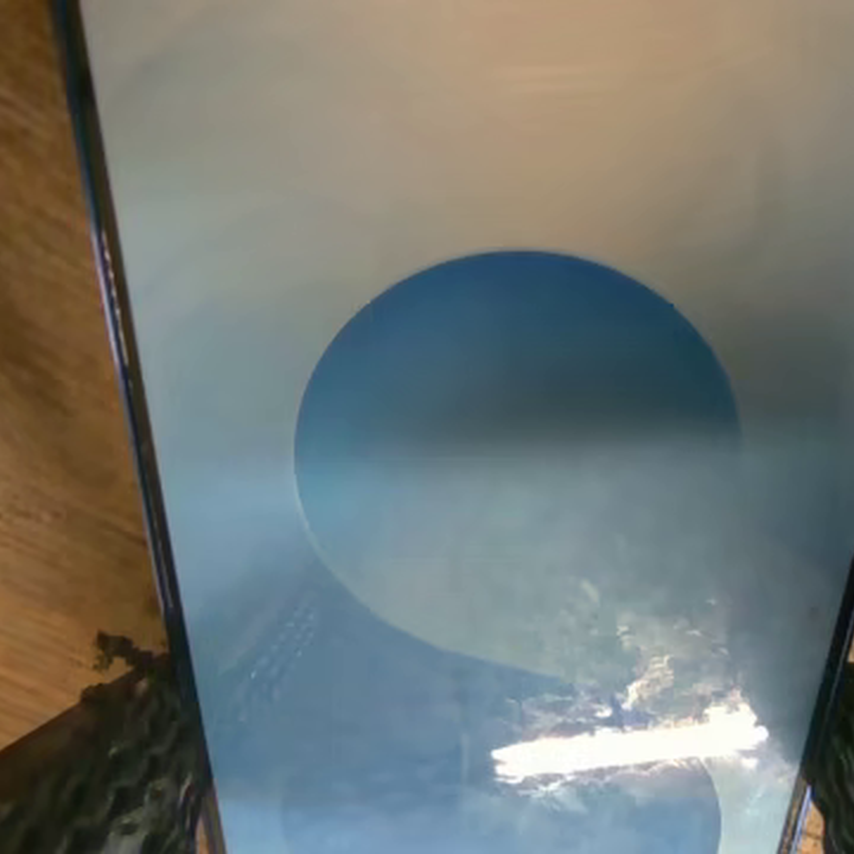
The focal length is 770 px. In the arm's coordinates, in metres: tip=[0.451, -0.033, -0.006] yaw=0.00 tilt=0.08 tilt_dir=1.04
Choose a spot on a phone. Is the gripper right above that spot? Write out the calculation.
Phone: pixel (525, 245)
Going straight down, the gripper lands at: (515, 700)
Error right in the picture ≈ 0.001 m
Error up in the picture ≈ 0.056 m
Picture right, in the arm's axes = (cos(yaw), sin(yaw)) = (cos(0.00), sin(0.00)) = (1.000, 0.000)
Picture up, in the arm's axes = (-sin(yaw), cos(yaw)) = (0.000, 1.000)
Move = error right × picture right + error up × picture up = 0.001 × (1.000, 0.000) + 0.056 × (0.000, 1.000) = (0.001, 0.056) m
New position = tip + move = (0.451, -0.033) + (0.001, 0.056) = (0.452, 0.023) m
Length of the move = √(0.001² + 0.056²) = 0.056 m
Lined up (within 0.02 m)? 0.056 ≥ 0.02, so no
